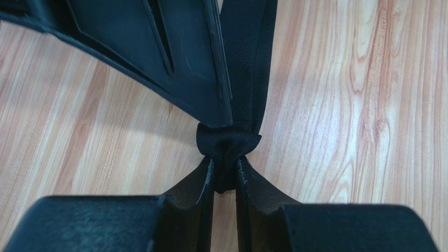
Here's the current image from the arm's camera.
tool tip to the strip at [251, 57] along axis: 2.4 inches
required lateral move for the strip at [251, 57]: right
